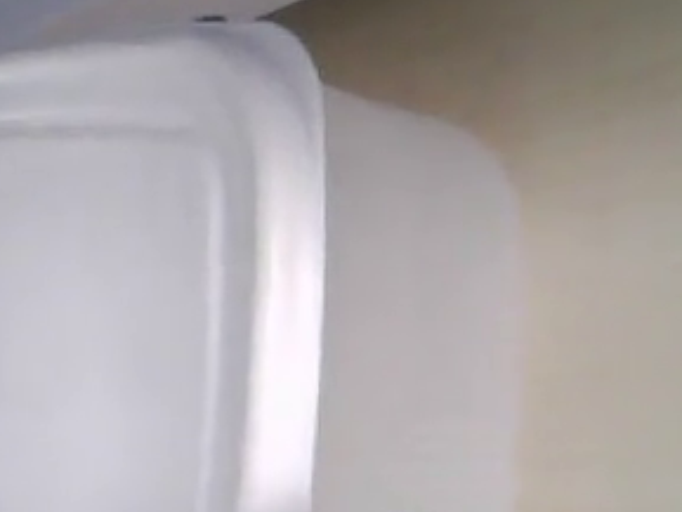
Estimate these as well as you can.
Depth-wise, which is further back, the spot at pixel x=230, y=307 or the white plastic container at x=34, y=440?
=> The white plastic container at x=34, y=440.
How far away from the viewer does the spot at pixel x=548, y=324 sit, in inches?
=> 7.8 in.
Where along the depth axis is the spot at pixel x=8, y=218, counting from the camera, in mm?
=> 200 mm.
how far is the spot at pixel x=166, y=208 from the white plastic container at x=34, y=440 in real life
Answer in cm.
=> 4.9 cm.
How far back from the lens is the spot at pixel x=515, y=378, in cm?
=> 20.0 cm.
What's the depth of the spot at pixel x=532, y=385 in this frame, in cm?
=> 19.8 cm.
